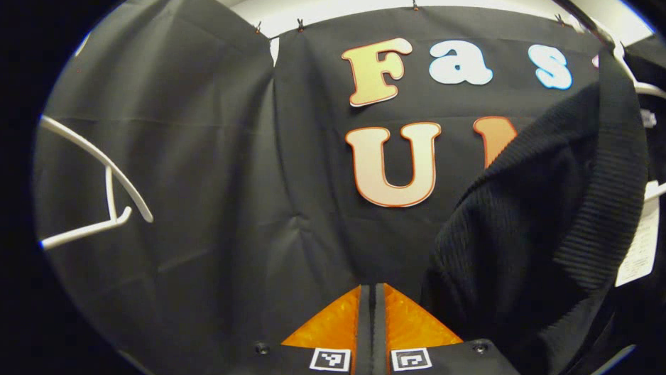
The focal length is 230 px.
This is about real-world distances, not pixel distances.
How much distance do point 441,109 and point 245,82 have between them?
0.819m

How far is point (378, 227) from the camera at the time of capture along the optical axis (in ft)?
2.804

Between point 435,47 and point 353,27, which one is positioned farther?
point 353,27

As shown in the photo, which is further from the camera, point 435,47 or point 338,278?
point 338,278

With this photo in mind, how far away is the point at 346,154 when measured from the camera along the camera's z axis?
35.72 inches

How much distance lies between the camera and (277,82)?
106.3cm

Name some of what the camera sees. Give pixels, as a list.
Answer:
- empty white hanger (111, 199)
- white paper tag (636, 248)

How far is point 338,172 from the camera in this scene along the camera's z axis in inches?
36.58

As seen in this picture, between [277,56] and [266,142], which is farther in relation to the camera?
[277,56]

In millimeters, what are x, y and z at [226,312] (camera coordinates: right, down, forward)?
(-356, 436, 559)

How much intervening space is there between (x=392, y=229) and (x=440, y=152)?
375mm

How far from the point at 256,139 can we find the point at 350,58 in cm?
58.2

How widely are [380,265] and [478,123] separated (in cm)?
72.9

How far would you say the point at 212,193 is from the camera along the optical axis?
638mm

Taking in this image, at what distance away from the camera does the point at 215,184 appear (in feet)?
2.146

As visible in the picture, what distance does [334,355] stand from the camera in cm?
6.4

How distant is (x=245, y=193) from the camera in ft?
2.538

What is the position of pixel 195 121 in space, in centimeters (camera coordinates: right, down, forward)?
(-44.2, -22.7, 59.2)
